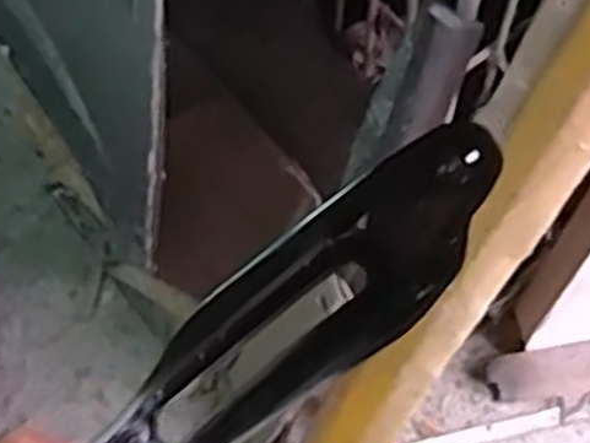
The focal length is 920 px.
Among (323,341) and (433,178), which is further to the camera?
(323,341)

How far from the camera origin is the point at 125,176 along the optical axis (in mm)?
1581

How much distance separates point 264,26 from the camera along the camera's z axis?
131.7 cm

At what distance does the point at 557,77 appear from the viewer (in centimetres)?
86.6

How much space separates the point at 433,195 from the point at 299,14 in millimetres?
890

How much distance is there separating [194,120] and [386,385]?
0.497 m

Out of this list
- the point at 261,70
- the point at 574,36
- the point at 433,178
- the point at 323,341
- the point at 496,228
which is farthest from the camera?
the point at 261,70

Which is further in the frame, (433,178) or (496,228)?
(496,228)

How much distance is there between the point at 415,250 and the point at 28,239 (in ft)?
4.360

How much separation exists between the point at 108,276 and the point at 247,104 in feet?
1.417

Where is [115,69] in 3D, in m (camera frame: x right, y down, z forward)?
(-0.285, -0.242, 1.492)

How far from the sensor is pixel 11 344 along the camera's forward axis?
159.1 centimetres

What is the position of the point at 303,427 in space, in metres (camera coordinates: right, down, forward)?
(0.014, 0.325, 1.436)

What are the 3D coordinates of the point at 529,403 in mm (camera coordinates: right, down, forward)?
(388, 300, 1487)

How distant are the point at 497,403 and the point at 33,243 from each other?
2.826 feet

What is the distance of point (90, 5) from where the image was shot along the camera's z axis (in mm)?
1463

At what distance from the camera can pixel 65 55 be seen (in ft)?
5.110

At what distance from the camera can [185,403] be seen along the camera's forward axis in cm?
147.2

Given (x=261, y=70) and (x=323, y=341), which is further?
(x=261, y=70)

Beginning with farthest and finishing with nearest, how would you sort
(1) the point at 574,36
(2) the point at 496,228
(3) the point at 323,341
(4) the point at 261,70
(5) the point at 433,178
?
(4) the point at 261,70, (2) the point at 496,228, (1) the point at 574,36, (3) the point at 323,341, (5) the point at 433,178

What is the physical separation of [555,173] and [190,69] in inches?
24.90

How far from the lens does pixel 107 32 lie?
57.38 inches

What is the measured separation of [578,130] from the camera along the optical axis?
0.886 metres
